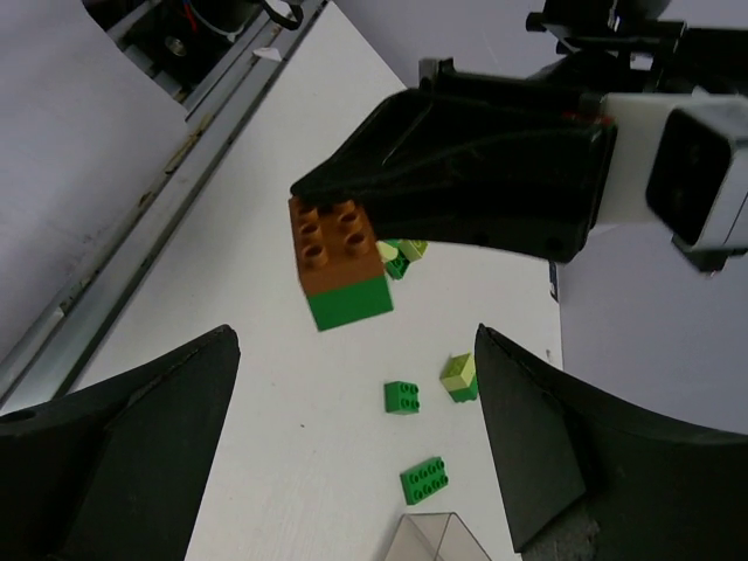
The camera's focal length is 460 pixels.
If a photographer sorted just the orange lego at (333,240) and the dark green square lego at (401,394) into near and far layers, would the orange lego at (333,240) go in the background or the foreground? the foreground
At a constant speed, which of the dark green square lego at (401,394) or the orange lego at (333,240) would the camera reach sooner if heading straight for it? the orange lego
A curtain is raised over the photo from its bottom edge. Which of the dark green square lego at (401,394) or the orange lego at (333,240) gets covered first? the dark green square lego
